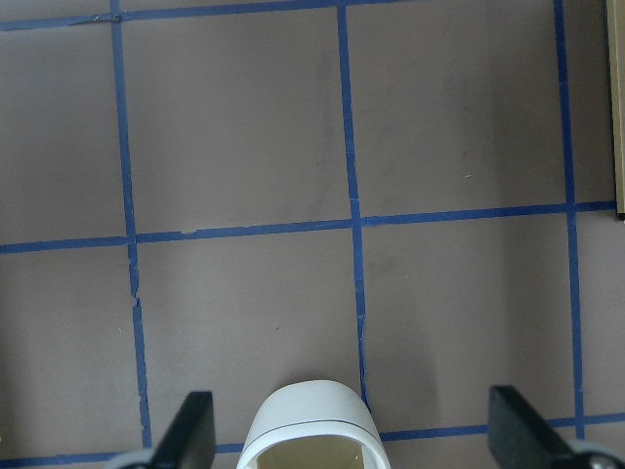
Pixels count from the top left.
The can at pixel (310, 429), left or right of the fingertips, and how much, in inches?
Left by 0.7 in.
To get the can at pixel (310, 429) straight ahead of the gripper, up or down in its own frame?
Down.
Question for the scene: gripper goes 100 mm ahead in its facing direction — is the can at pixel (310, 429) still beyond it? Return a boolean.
True
